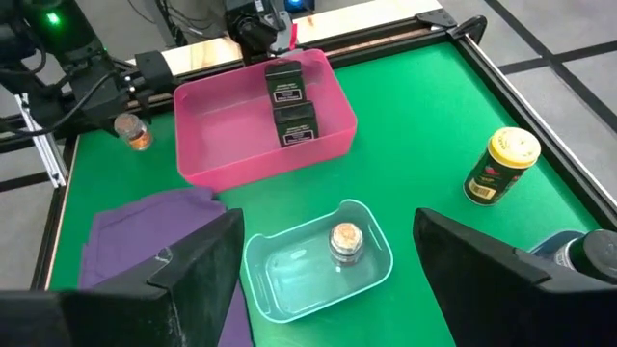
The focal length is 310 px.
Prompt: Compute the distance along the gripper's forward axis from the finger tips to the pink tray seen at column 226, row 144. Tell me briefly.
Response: Close to 40.9cm.

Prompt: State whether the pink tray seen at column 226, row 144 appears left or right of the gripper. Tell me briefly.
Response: I'm going with left.

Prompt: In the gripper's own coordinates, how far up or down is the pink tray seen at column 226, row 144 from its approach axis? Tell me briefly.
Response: Move the gripper 8.4cm down.

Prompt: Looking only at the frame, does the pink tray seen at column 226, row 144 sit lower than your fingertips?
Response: No.

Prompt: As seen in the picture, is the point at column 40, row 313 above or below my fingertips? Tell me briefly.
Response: In the picture, the point at column 40, row 313 is below the fingertips.

